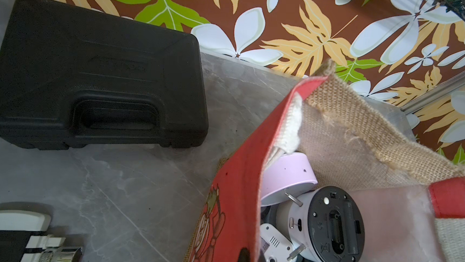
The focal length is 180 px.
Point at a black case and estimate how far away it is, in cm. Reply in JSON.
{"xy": [98, 79], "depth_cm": 23.5}
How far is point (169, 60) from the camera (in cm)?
28.8
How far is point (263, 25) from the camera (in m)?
0.407
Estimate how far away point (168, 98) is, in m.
0.266
